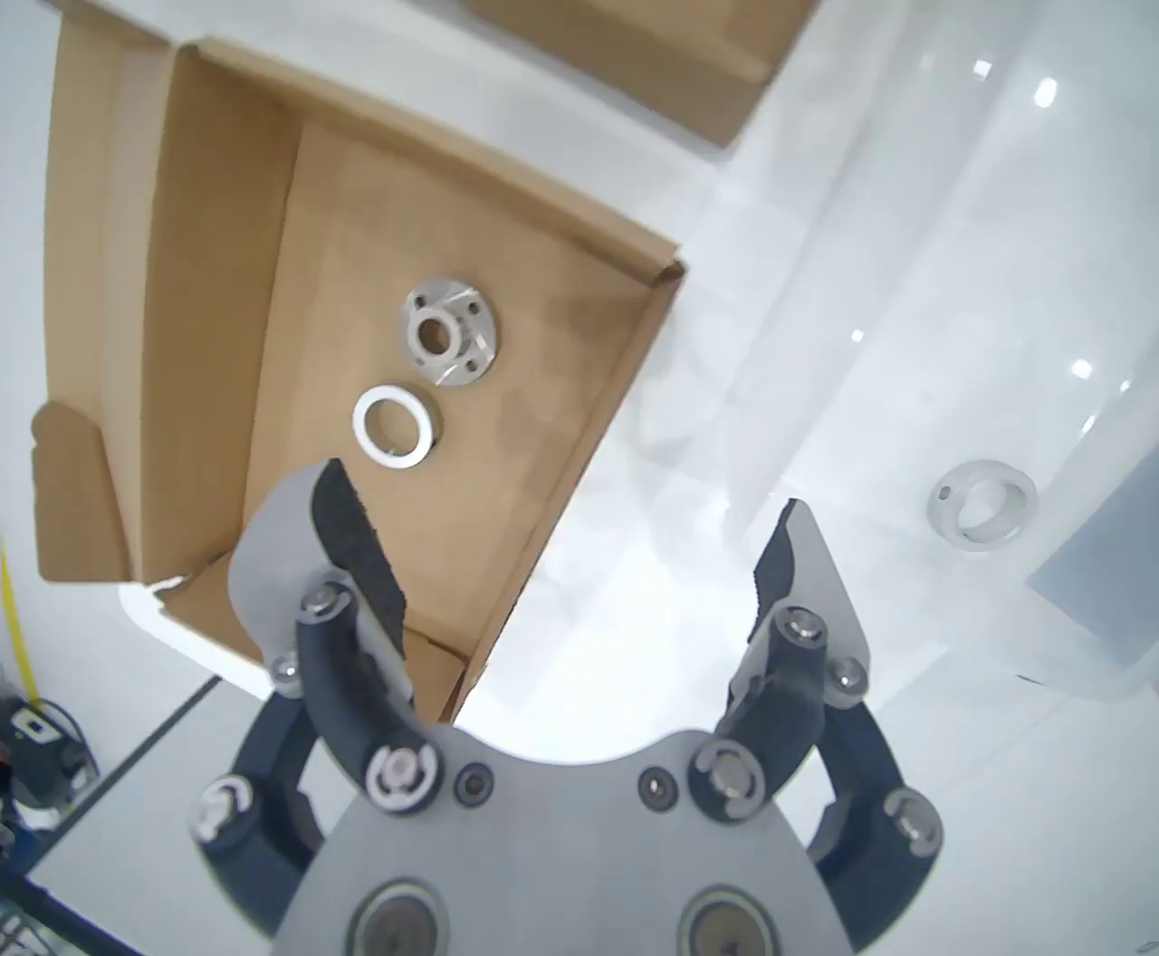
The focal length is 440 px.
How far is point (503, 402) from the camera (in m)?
0.248
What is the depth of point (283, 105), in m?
0.196
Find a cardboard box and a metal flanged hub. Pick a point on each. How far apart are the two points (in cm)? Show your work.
Cardboard box: at (507, 299), depth ≈ 22.5 cm
Metal flanged hub: at (450, 329), depth ≈ 21.6 cm
Offset across the image ≈ 3.4 cm
Depth offset = 22.5 - 21.6 = 0.9 cm
Total distance = sqrt(offset across the image^2 + depth offset^2) = sqrt(3.4^2 + 0.9^2) = 3.5 cm
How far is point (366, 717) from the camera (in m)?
0.068
